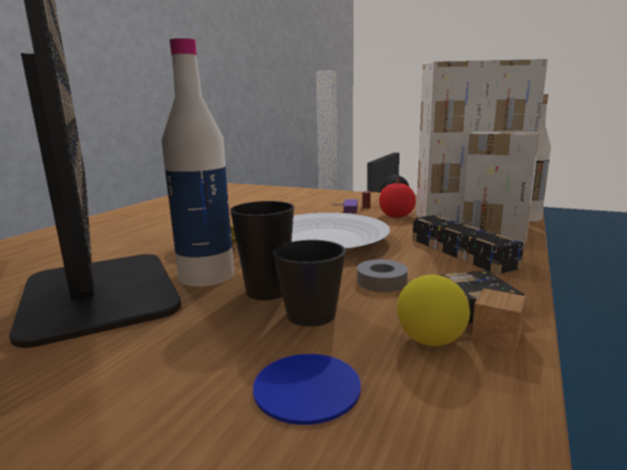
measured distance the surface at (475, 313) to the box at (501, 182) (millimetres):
327
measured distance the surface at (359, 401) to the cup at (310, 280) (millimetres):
132
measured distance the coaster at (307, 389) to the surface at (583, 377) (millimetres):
1888
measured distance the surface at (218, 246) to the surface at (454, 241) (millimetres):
340
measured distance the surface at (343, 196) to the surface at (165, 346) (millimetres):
733
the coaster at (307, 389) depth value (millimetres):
350
